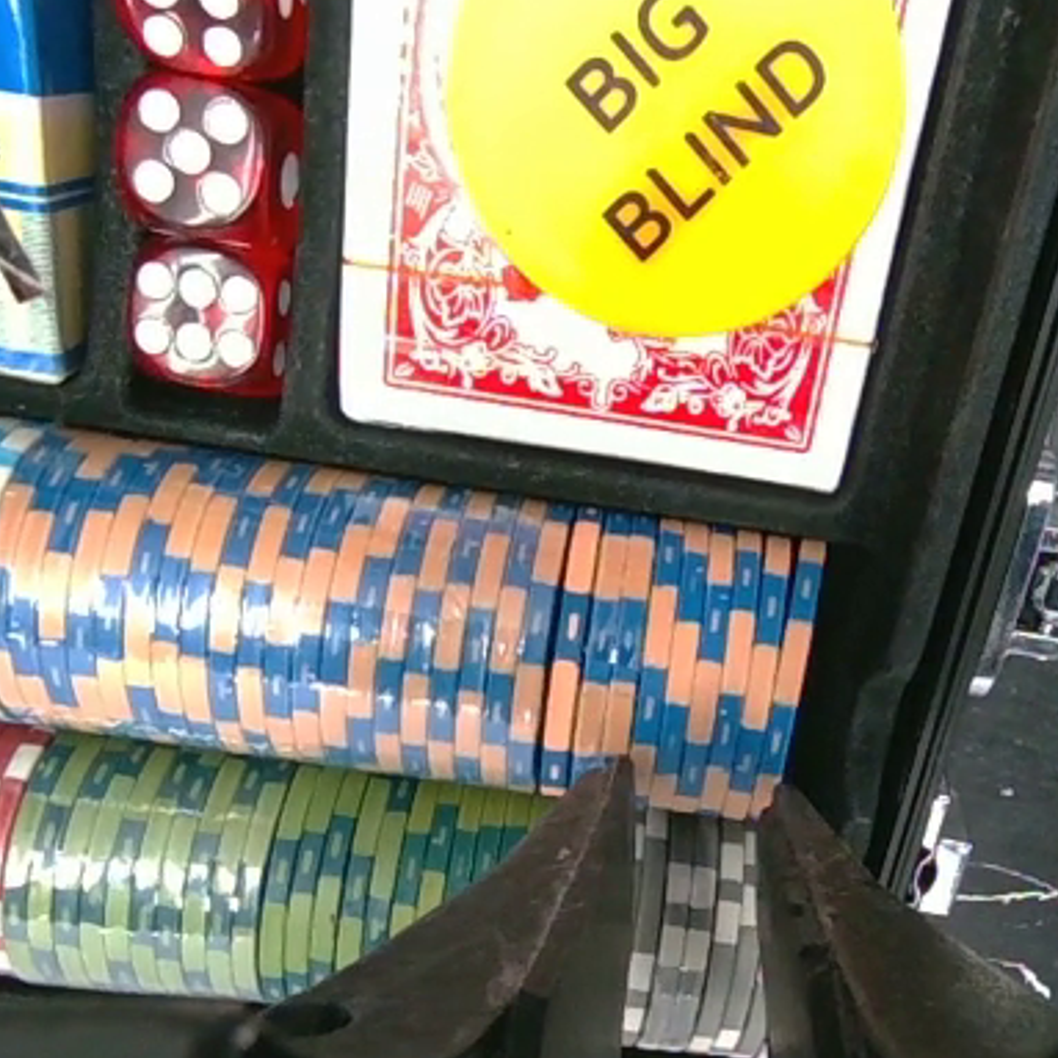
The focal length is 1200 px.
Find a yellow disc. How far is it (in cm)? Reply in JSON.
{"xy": [675, 109], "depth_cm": 12.5}
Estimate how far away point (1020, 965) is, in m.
0.235
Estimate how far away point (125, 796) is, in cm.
16.2
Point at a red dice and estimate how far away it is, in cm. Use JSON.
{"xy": [214, 294], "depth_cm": 14.2}
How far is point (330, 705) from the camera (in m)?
0.145
